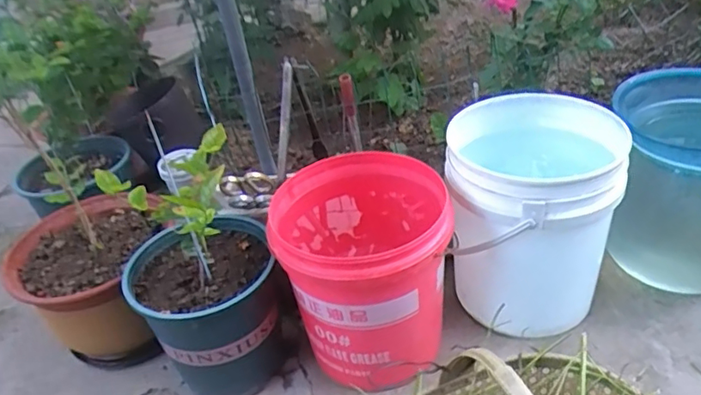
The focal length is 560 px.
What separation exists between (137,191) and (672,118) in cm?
100.7

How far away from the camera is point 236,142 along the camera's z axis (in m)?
1.516

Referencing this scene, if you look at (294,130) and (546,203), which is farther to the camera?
(294,130)

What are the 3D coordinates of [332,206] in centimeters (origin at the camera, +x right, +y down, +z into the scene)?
(-4.0, 2.0, 120.6)

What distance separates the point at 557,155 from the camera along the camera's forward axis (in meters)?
0.958

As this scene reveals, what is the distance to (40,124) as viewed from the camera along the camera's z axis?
1369 millimetres

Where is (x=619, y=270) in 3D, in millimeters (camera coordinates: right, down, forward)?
(552, 150, 1140)

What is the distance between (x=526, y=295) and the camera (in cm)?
98.8

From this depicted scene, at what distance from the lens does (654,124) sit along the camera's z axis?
1.103m

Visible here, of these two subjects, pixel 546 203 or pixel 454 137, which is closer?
pixel 546 203

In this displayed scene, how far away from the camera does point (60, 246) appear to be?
1122 mm

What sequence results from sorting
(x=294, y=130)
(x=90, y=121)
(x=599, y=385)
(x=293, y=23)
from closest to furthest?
(x=599, y=385), (x=90, y=121), (x=294, y=130), (x=293, y=23)

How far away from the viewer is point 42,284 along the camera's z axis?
1054 mm

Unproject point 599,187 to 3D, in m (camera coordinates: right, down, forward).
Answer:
(0.384, -0.015, 0.860)

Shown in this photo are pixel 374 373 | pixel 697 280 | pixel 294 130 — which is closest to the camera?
pixel 374 373

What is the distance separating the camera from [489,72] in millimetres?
1175

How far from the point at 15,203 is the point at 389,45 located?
118.3cm

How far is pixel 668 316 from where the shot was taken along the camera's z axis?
1.065m

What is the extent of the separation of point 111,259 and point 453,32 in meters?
1.519

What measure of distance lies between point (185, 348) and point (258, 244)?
21.8 cm

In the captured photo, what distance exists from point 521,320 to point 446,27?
137.4 centimetres

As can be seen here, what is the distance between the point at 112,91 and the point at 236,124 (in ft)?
1.260

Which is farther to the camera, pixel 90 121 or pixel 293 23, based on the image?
pixel 293 23
